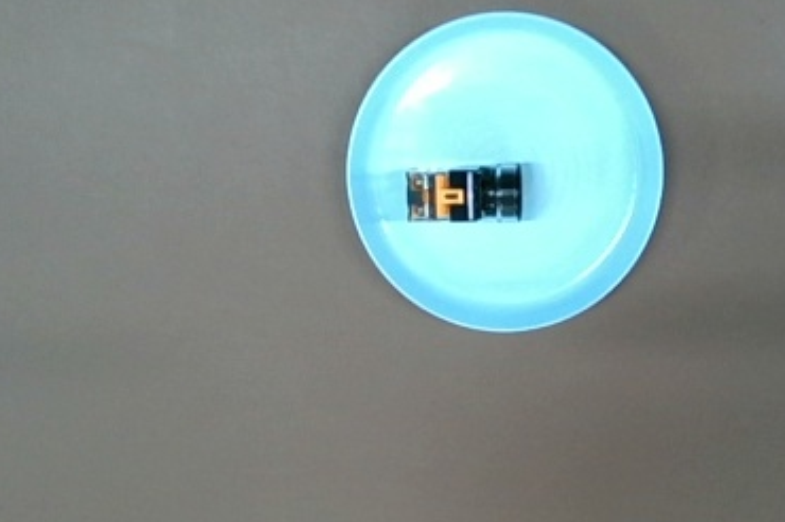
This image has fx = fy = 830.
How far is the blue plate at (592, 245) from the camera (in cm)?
48.7
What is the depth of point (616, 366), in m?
0.531
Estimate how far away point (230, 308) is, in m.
0.532
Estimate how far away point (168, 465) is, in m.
0.565
